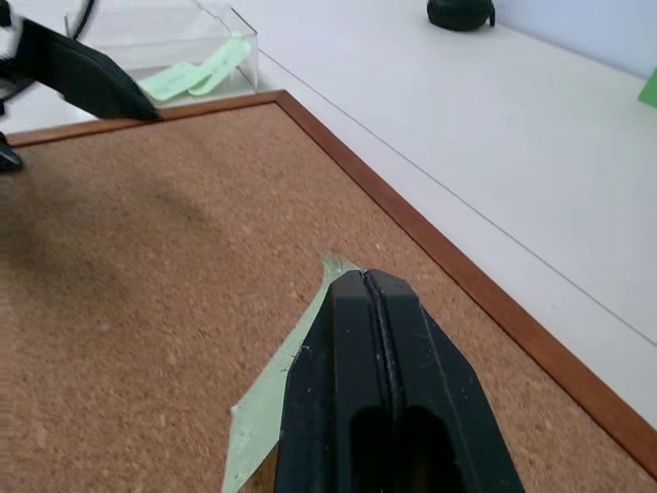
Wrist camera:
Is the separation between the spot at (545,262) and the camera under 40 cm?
yes

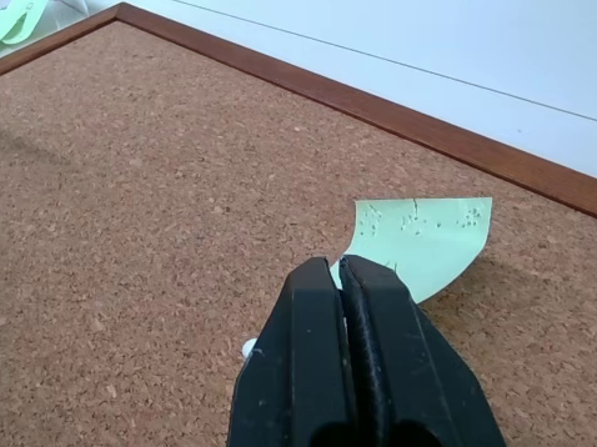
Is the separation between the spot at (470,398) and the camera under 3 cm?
no

